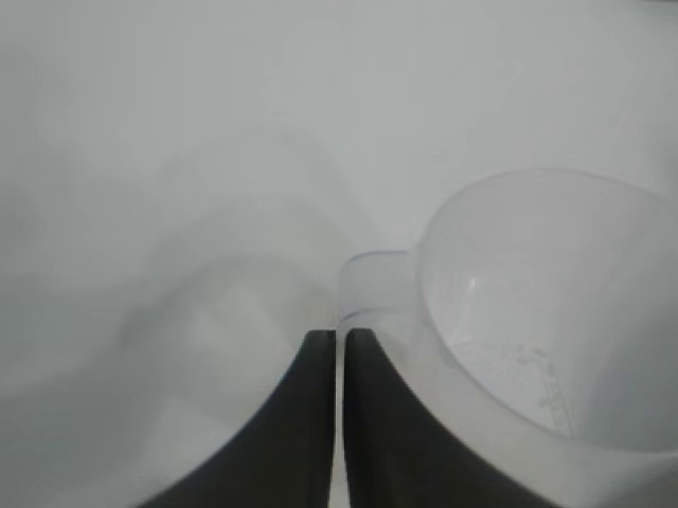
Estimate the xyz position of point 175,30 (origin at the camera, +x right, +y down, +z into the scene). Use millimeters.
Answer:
(-106, -131, 343)

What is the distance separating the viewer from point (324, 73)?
328 millimetres

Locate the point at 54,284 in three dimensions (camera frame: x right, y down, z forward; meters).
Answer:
(-0.140, 0.021, 0.265)

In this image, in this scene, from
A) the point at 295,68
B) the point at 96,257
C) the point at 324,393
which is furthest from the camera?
the point at 295,68

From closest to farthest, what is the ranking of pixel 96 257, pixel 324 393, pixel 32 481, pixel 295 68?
pixel 324 393 < pixel 32 481 < pixel 96 257 < pixel 295 68

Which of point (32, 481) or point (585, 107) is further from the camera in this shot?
point (585, 107)

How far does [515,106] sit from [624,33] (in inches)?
3.78

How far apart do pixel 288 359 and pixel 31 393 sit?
11.2 cm

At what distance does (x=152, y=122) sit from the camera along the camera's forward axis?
1.019 ft

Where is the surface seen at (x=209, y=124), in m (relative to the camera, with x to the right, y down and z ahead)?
(-0.077, -0.065, 0.310)

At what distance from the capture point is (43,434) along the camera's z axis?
0.763 ft

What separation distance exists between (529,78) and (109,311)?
26.5cm

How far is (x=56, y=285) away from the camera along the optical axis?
26.5cm

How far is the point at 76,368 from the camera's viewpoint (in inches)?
9.70

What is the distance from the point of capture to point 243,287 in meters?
0.265

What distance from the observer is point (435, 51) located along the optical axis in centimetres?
33.7

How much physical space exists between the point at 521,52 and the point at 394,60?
0.078 meters

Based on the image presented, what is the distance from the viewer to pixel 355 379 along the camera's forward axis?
0.315ft

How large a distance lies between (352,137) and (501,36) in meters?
0.121

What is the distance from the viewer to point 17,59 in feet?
1.085

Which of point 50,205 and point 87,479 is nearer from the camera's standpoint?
point 87,479
